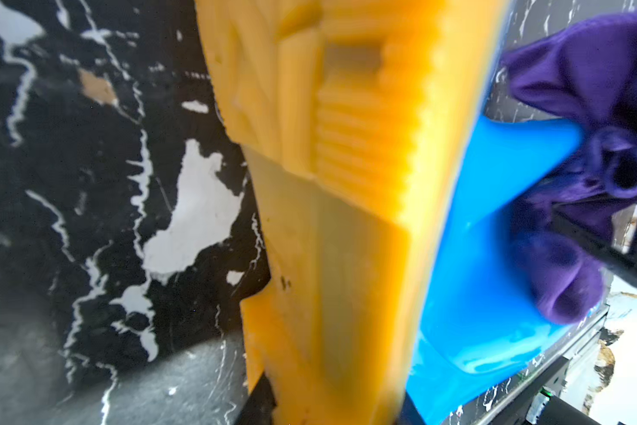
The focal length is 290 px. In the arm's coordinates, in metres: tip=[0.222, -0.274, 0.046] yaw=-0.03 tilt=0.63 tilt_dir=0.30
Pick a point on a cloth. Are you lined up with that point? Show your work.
Cloth: pixel (604, 98)
Where the gripper would land if lowered vertically: (282, 324)
Offset right in the picture ≈ 0.139 m
Offset up in the picture ≈ 0.086 m
Picture right, in the arm's axes = (cos(yaw), sin(yaw)) = (cos(-0.03), sin(-0.03)) = (1.000, -0.030)
Picture up, in the arm's axes = (-sin(yaw), cos(yaw)) = (0.030, 1.000)
Move = offset right · picture right + offset up · picture up = 0.139 · (1.000, -0.030) + 0.086 · (0.030, 1.000) = (0.142, 0.082) m
Target = tip + move = (0.222, -0.274) + (0.142, 0.082) = (0.364, -0.192) m
Distance to move = √(0.142² + 0.082²) = 0.164 m
Lined up (within 0.02 m)? 0.164 ≥ 0.02, so no
